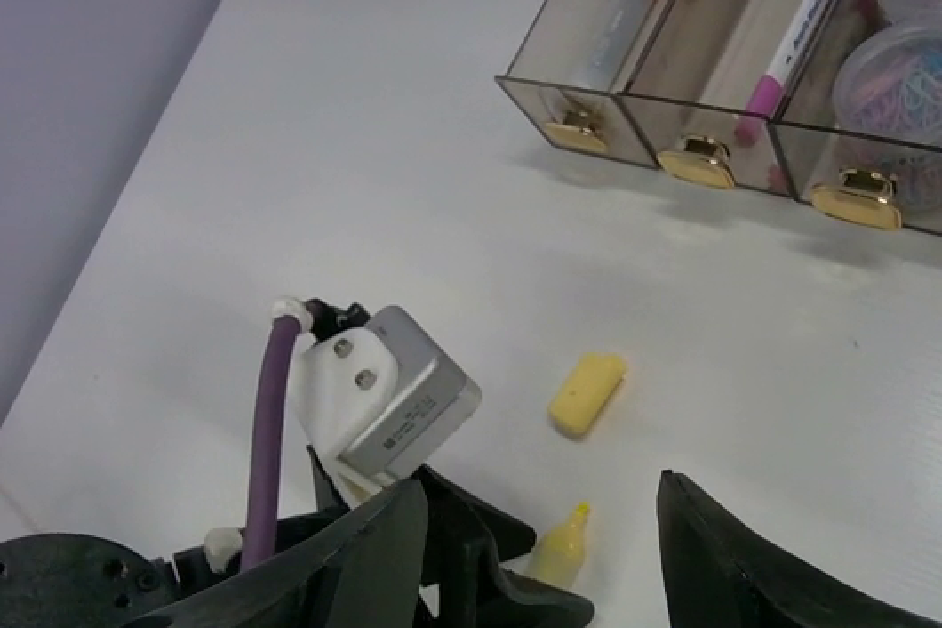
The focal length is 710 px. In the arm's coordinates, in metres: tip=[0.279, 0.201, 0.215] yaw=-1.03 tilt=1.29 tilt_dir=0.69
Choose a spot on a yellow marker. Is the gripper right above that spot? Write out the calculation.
Yellow marker: pixel (580, 402)
Spot straight below the gripper: (754, 587)
Error right in the picture ≈ -0.071 m
Error up in the picture ≈ 0.092 m
Picture right, in the arm's axes = (cos(yaw), sin(yaw)) = (cos(-1.03), sin(-1.03)) = (0.515, -0.857)
Picture up, in the arm's axes = (-sin(yaw), cos(yaw)) = (0.857, 0.515)
Move = error right · picture right + error up · picture up = -0.071 · (0.515, -0.857) + 0.092 · (0.857, 0.515) = (0.042, 0.108) m
Target = tip + move = (0.279, 0.201) + (0.042, 0.108) = (0.321, 0.309) m
Length of the move = √(0.042² + 0.108²) = 0.116 m
Lined up (within 0.02 m)? 0.116 ≥ 0.02, so no
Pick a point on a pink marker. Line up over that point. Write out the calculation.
Pink marker: pixel (768, 91)
Spot straight below the gripper: (754, 587)
Error right in the picture ≈ 0.040 m
Error up in the picture ≈ 0.241 m
Picture right, in the arm's axes = (cos(yaw), sin(yaw)) = (cos(-1.03), sin(-1.03)) = (0.515, -0.857)
Picture up, in the arm's axes = (-sin(yaw), cos(yaw)) = (0.857, 0.515)
Move = error right · picture right + error up · picture up = 0.040 · (0.515, -0.857) + 0.241 · (0.857, 0.515) = (0.227, 0.090) m
Target = tip + move = (0.279, 0.201) + (0.227, 0.090) = (0.506, 0.291) m
Length of the move = √(0.227² + 0.090²) = 0.244 m
Lined up already (within 0.02 m)? 0.244 ≥ 0.02, so no
